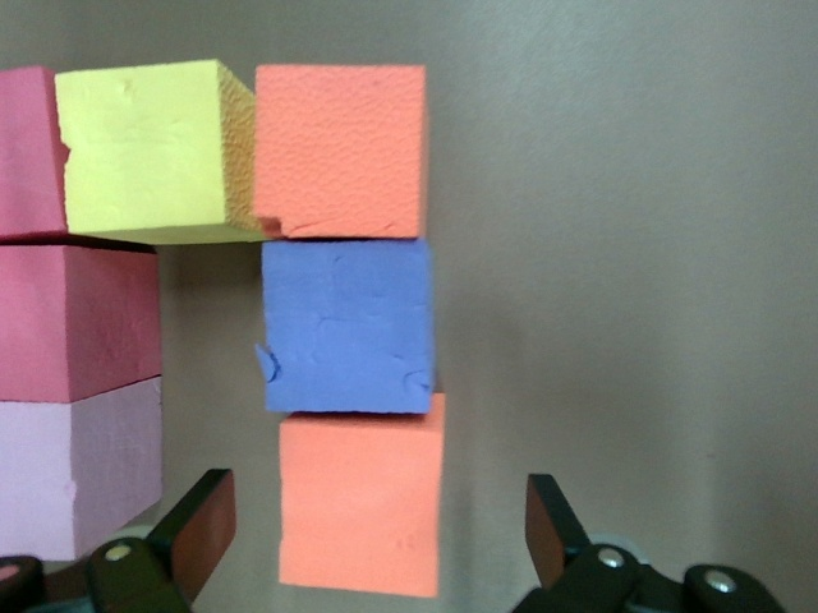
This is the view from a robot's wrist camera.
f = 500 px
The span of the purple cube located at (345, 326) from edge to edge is 2.3 inches.
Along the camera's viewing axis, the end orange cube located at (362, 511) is 6.9 inches out.
